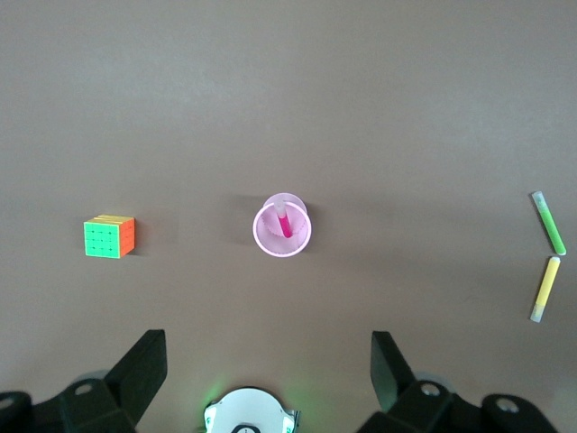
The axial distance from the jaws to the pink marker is 14.8 inches.
